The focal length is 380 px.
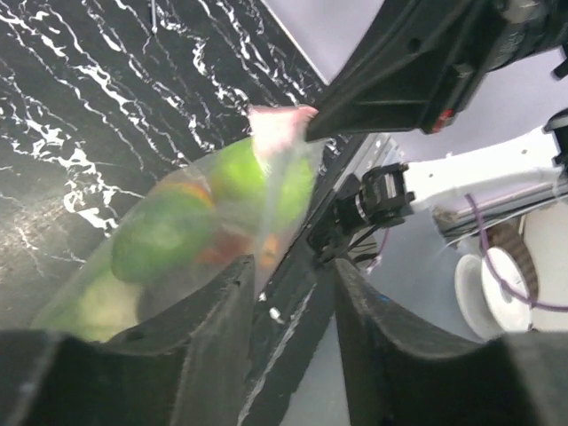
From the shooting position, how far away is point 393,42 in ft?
0.71

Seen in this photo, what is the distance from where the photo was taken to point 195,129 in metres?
0.54

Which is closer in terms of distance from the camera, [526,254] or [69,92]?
[69,92]

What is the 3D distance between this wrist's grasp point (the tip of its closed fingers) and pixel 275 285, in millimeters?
404

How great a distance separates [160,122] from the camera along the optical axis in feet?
1.67

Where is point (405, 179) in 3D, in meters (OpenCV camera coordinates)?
(0.173, -0.047, 0.542)

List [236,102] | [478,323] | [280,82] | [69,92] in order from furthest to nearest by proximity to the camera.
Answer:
[478,323]
[280,82]
[236,102]
[69,92]

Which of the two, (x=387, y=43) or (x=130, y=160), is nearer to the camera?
(x=387, y=43)

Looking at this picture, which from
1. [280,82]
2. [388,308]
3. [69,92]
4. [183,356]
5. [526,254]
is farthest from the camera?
[526,254]

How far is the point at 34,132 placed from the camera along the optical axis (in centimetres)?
40.9

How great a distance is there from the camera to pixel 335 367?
559mm

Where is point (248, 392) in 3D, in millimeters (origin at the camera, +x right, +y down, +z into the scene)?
(-42, 218, 463)

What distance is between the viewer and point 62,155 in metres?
0.42

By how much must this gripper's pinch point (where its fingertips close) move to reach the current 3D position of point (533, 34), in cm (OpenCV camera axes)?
(15.0, -12.9, 7.9)

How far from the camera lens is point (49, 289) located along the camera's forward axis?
14.65 inches

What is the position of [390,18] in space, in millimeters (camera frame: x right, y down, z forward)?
(61, -111, 216)

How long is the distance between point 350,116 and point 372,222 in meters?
0.36

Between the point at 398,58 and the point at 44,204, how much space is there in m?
0.36

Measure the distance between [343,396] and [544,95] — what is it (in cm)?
60.4

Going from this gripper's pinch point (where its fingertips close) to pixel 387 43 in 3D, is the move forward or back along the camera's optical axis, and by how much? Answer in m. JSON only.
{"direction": "forward", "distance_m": 0.069}

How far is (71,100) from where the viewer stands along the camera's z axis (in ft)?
1.46

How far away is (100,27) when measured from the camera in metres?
0.50

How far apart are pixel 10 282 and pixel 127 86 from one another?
10.63 inches

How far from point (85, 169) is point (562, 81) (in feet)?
2.40

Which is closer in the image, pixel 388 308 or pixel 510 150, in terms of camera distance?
pixel 388 308

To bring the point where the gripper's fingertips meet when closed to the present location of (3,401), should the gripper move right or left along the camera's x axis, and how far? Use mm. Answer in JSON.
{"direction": "left", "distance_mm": 25}

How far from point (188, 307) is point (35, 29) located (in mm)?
496
